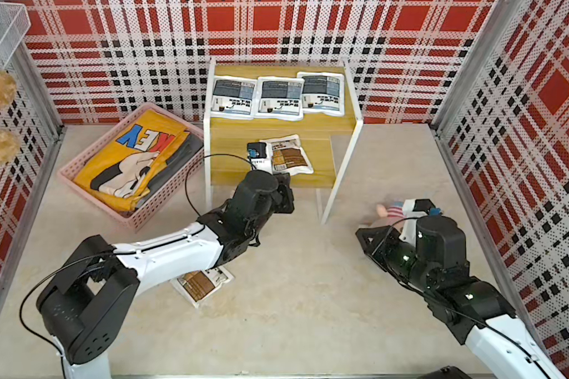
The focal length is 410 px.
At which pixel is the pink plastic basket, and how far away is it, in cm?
(67, 177), 103.4 cm
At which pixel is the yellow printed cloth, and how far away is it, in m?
(119, 175), 1.032 m
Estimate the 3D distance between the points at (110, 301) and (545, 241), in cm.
90.5
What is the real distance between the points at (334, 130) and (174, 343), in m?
0.539
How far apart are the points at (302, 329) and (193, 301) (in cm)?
23.9
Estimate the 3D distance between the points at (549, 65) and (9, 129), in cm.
126.5
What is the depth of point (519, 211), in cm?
94.9
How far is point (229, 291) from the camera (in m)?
0.907
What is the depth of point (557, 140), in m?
0.840
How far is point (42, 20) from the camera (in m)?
1.010
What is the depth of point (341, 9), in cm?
100.1
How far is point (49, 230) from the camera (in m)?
1.016
